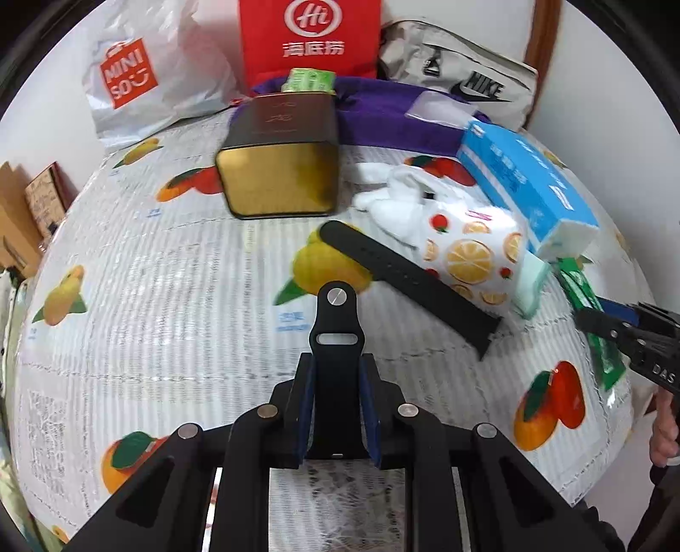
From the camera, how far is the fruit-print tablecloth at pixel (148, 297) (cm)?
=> approx. 14.4 centimetres
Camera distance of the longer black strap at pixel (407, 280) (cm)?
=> approx. 15.4 centimetres
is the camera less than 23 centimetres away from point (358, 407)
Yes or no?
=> yes
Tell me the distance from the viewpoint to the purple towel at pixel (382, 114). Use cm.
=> approx. 22.0 centimetres
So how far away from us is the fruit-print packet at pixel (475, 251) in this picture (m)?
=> approx. 0.126 metres
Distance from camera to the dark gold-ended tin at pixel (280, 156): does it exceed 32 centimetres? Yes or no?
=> no
